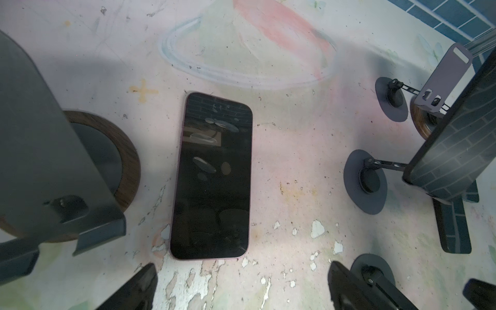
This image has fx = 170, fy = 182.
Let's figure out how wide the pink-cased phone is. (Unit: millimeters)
Just about 70 mm.
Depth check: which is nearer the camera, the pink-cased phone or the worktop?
the pink-cased phone
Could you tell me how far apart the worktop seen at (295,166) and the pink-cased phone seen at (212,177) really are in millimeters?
Looks like 105 mm.
